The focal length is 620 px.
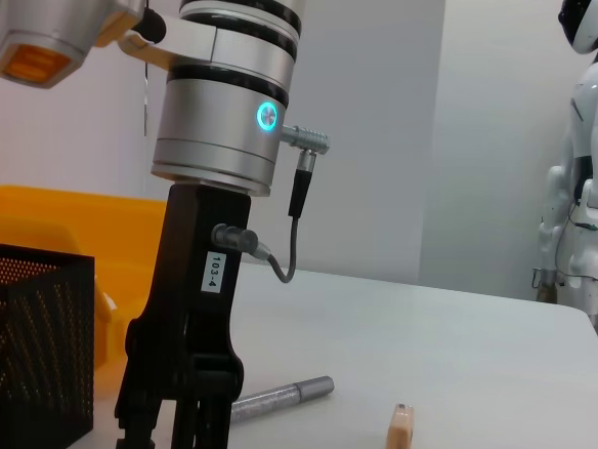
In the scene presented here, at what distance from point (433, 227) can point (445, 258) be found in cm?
14.0

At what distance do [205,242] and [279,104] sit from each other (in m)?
0.072

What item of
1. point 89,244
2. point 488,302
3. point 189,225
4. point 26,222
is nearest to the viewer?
point 189,225

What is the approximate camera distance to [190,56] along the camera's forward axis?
0.266 m

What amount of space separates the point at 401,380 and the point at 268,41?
1.021 ft

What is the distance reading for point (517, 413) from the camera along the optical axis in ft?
1.479

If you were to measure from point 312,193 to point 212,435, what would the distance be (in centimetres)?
59.5

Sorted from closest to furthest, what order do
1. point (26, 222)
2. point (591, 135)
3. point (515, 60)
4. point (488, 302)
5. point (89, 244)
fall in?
point (26, 222) → point (89, 244) → point (488, 302) → point (591, 135) → point (515, 60)

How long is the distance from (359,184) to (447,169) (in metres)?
1.769

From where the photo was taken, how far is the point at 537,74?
2.400 m

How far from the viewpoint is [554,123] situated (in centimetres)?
241.1

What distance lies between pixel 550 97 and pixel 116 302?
2.225m

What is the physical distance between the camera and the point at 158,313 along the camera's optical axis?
281 mm

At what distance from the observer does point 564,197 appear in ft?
7.216

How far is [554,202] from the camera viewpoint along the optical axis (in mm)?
2238

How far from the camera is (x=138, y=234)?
54.4 cm

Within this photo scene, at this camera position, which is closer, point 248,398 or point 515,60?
point 248,398

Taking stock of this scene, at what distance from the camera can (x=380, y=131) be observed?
0.821 metres

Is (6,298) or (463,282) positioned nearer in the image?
(6,298)

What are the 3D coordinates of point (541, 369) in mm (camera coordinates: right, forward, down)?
(205, 539, 123)

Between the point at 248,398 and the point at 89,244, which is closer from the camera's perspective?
the point at 248,398

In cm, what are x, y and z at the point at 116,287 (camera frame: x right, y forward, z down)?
(-16.2, 55.2, 5.6)

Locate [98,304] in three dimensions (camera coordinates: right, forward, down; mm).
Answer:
(-133, 412, 53)
